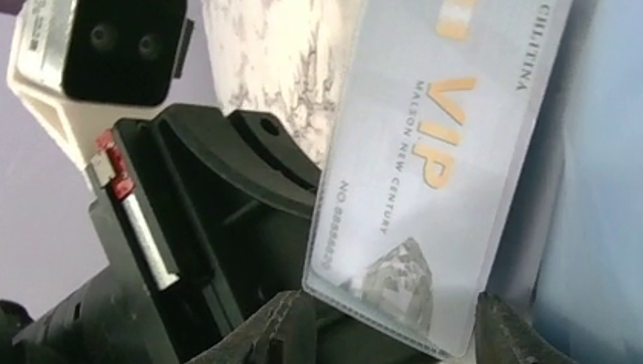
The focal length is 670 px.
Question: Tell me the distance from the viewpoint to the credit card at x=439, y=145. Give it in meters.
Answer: About 0.149 m

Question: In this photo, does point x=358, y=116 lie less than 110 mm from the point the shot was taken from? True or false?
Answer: False

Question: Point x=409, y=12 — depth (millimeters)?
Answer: About 152 mm

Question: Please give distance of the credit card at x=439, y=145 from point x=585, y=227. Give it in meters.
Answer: About 0.041 m

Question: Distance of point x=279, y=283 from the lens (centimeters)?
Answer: About 19.4 cm

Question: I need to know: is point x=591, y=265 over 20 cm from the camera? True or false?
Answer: False

